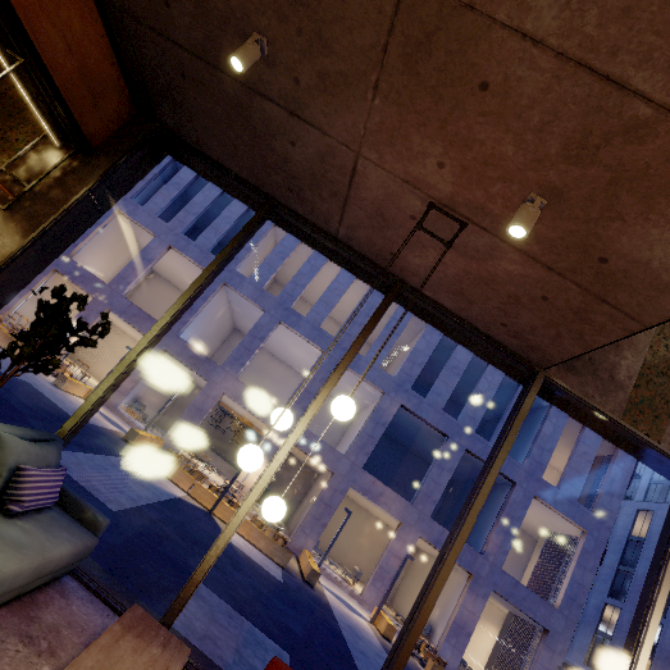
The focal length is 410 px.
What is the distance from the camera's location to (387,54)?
300 cm

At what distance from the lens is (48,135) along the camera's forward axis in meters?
5.20

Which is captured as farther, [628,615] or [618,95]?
[628,615]

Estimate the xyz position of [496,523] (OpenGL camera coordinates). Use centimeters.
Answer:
(796, -939, -2124)

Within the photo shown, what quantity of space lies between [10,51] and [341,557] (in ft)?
94.5

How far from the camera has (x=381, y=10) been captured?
278 centimetres

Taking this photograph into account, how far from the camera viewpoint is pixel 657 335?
5.51m

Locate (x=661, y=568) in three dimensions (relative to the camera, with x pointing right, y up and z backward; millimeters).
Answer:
(3416, -2453, -4610)

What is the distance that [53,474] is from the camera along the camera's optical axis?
3297 millimetres

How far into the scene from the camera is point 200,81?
433 centimetres

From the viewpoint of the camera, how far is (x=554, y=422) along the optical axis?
23.2 metres

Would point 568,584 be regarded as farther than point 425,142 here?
Yes

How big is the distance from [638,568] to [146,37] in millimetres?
50594

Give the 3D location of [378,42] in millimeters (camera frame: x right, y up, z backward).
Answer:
(304, 2112, -2961)

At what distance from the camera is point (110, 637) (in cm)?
275

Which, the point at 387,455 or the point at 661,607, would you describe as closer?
the point at 661,607

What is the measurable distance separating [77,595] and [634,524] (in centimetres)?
5185

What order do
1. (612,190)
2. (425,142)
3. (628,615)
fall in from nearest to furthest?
(612,190), (425,142), (628,615)

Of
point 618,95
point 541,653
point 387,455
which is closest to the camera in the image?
point 618,95

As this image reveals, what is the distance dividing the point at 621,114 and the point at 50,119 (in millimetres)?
5955

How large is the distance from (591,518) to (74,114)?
2631 cm

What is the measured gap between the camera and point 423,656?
15.3 meters

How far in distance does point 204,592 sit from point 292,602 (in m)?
4.50
